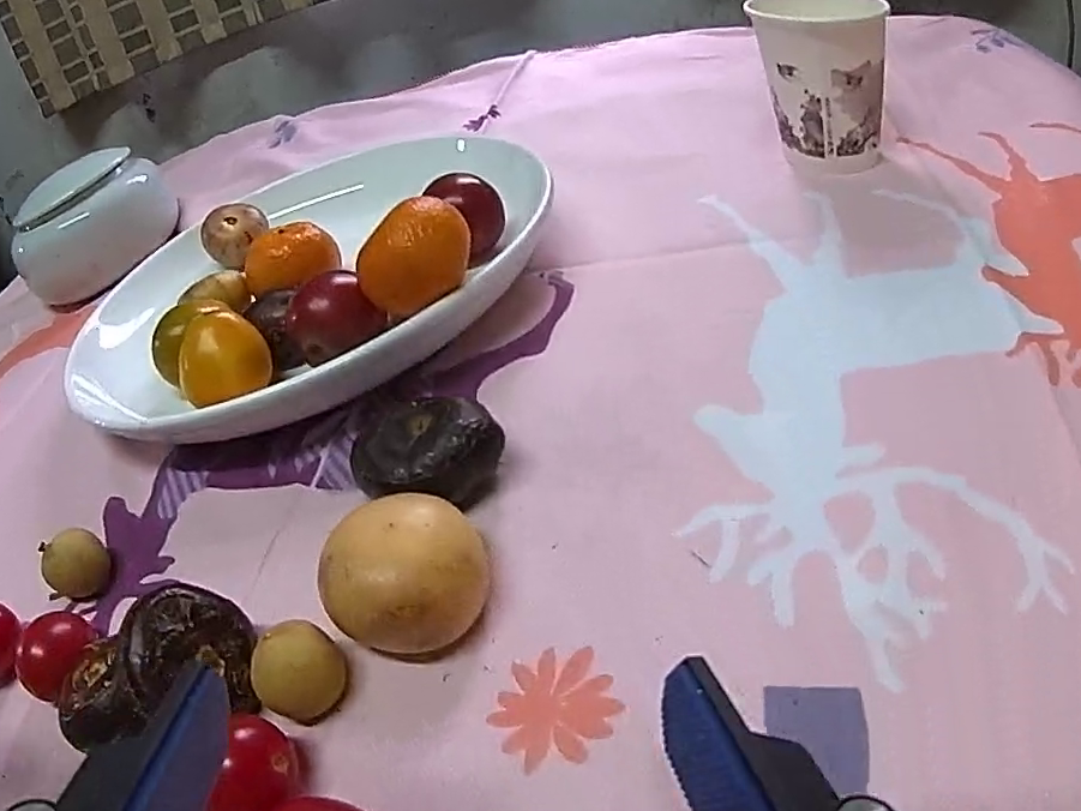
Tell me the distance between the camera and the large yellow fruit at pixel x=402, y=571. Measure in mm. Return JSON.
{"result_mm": 183}
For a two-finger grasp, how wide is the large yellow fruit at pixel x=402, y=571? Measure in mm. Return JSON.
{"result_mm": 45}
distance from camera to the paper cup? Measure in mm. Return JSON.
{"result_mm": 251}
